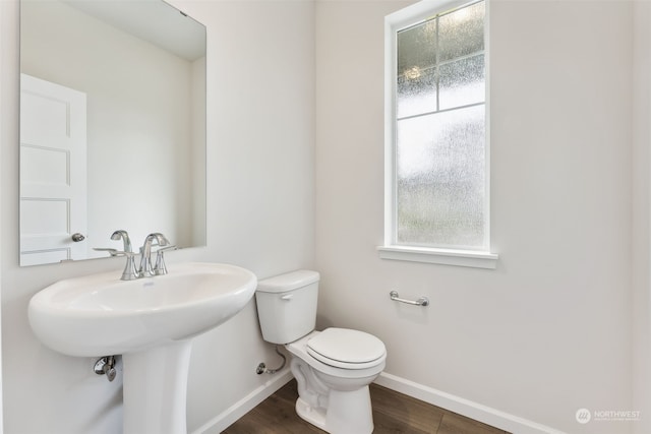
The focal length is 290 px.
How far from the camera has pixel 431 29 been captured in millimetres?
1706

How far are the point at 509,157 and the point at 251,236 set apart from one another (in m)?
1.36

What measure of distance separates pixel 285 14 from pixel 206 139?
103 cm

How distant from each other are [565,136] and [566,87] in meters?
0.22

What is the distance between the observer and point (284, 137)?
1.76 meters

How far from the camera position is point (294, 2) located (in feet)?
5.98

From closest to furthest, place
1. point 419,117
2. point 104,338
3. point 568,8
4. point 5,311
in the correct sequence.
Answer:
point 104,338, point 5,311, point 568,8, point 419,117

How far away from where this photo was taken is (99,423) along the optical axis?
3.27 feet

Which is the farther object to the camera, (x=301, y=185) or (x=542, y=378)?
(x=301, y=185)

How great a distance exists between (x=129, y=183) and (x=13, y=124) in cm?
34

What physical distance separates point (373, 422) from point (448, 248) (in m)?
0.99

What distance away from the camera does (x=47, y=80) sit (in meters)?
0.90

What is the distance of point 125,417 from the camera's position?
0.95 metres

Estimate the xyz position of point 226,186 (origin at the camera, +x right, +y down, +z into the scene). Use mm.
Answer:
(-491, -151, 1417)

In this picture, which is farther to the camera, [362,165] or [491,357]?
[362,165]

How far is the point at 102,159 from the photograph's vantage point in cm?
103

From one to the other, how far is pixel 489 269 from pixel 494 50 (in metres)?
1.09

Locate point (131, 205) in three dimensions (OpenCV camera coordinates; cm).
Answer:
(-75, -4, 111)

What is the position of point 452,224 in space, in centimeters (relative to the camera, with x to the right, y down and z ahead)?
(71, 4, 162)

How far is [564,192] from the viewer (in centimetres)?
127

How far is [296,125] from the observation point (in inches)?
73.1

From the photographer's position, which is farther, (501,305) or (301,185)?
(301,185)

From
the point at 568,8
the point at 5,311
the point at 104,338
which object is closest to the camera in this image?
the point at 104,338
